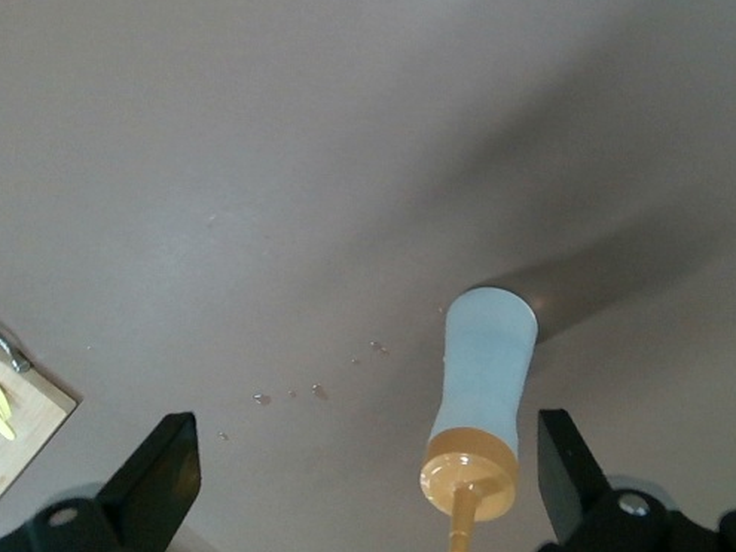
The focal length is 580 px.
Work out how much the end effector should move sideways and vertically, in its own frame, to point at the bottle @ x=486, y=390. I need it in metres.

0.061 m right and 0.073 m down

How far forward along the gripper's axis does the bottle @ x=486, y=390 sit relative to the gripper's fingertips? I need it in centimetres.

18.1 cm

